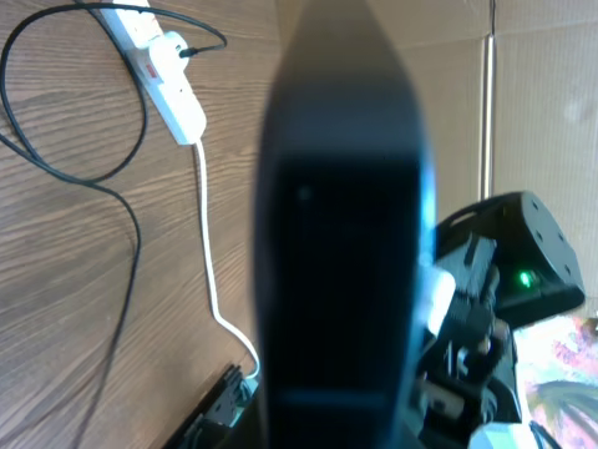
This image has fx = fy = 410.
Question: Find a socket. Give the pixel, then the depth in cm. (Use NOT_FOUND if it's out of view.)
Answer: x=171, y=76, 52.0 cm

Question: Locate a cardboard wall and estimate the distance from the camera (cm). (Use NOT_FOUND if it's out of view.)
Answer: x=553, y=86, 77.7 cm

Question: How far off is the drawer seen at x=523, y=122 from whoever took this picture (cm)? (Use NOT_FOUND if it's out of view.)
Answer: NOT_FOUND

